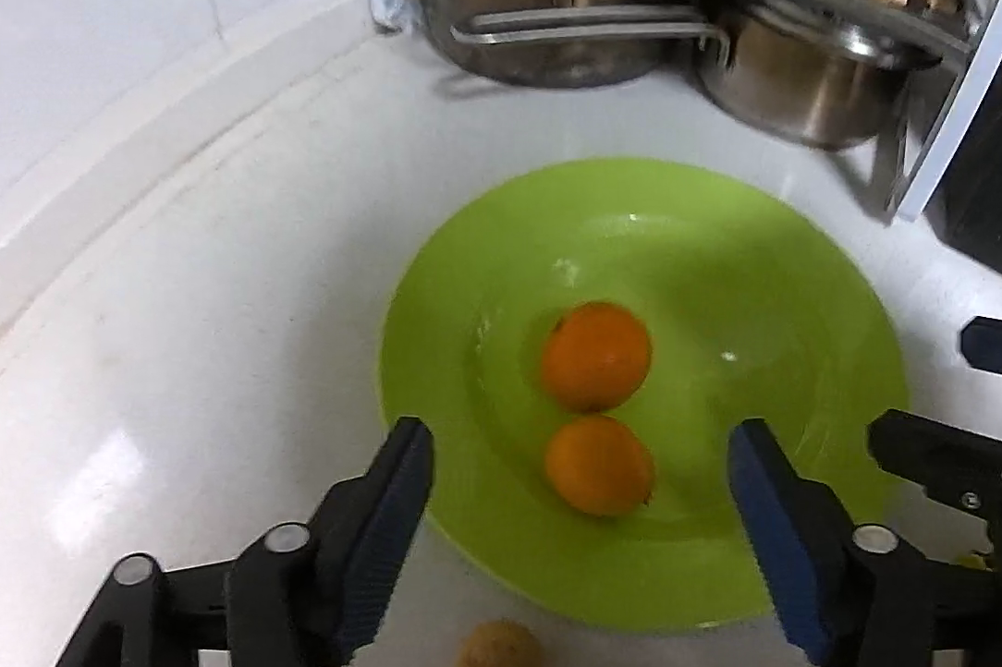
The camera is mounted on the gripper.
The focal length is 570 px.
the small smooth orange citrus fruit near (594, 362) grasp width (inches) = 1.6
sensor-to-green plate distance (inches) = 9.9
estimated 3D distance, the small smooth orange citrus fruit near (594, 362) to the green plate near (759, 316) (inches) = 3.7
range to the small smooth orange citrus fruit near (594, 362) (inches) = 7.7
